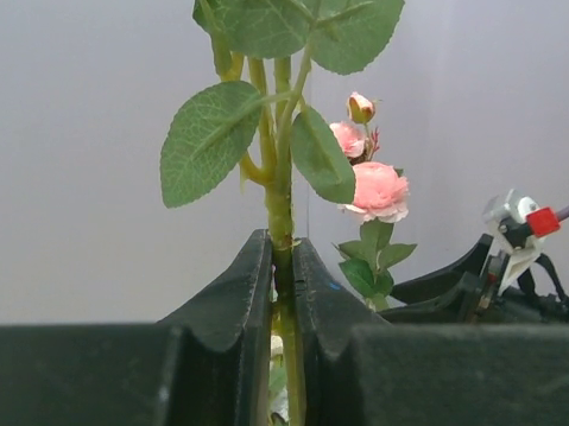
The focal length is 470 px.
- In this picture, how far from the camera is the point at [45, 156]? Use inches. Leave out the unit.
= 21.0
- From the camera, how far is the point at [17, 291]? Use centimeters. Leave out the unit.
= 55.5
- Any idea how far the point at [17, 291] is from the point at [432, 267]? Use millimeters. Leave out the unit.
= 652
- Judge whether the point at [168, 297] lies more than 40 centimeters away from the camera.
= yes
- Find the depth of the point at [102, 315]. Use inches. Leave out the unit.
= 25.9
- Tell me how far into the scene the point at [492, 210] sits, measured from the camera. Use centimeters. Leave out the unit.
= 36.4
